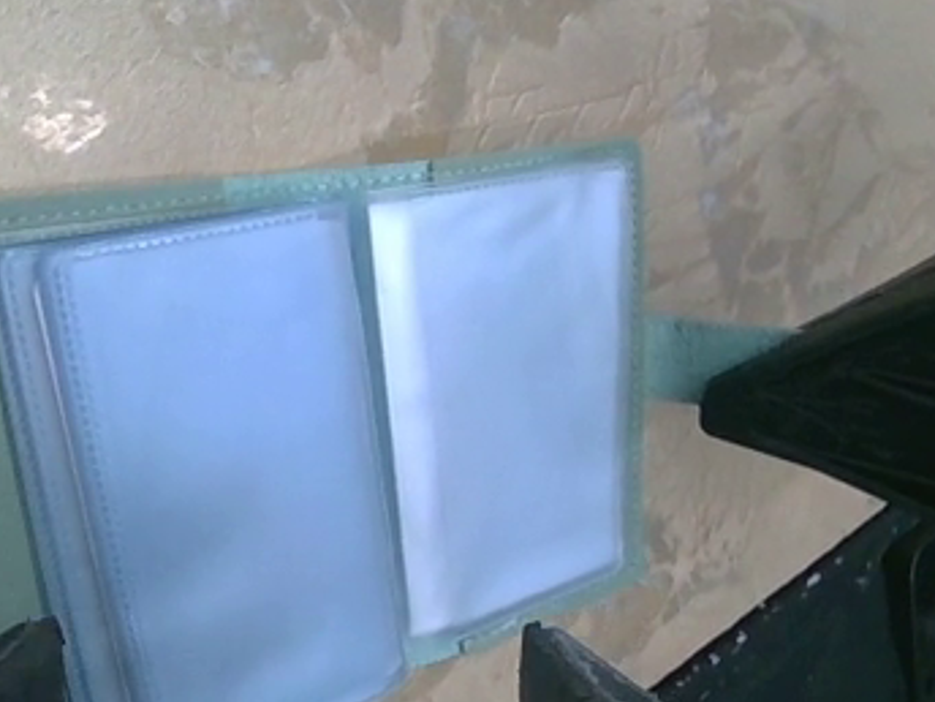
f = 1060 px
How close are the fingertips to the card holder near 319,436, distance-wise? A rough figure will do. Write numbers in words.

five centimetres

